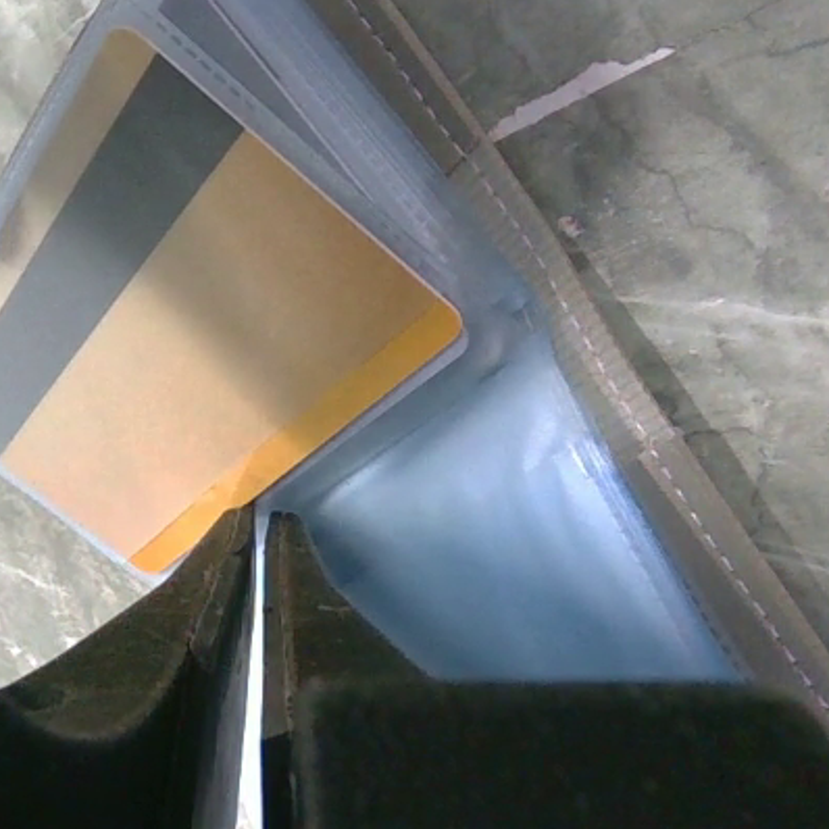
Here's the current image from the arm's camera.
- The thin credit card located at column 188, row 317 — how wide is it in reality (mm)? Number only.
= 55
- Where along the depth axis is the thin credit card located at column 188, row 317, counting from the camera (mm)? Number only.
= 126
